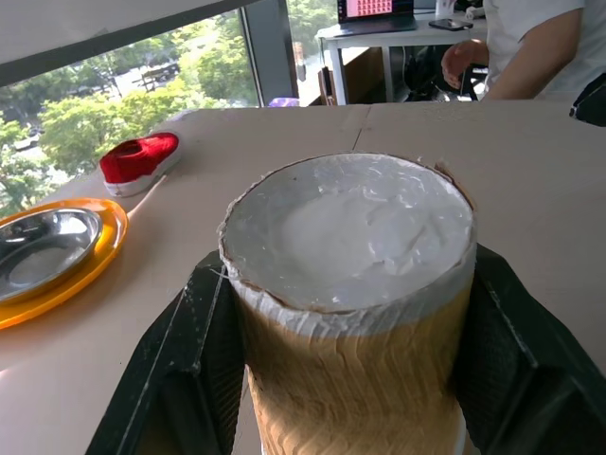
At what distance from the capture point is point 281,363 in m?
0.069

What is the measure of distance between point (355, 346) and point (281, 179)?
0.156 feet

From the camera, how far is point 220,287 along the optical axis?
73 mm

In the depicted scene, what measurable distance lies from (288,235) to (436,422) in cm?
4.9

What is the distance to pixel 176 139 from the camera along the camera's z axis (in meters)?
0.569

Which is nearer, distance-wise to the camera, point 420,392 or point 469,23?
point 420,392

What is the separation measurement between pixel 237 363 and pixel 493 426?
4.9cm

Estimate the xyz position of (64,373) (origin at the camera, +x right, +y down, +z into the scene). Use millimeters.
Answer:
(-173, 105, 267)

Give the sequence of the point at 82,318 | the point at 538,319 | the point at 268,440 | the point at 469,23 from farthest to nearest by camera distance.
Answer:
1. the point at 469,23
2. the point at 82,318
3. the point at 268,440
4. the point at 538,319

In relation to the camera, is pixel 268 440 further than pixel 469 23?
No

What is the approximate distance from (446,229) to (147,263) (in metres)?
0.340

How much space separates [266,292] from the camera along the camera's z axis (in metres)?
0.064

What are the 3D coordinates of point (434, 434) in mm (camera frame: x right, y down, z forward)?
(27, 43, 78)

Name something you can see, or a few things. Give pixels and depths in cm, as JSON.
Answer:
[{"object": "person", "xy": [531, 43], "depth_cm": 77.0}]

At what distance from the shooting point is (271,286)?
65 millimetres

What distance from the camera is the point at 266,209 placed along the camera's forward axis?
86 mm

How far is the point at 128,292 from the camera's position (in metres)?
0.330

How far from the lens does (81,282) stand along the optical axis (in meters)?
0.332
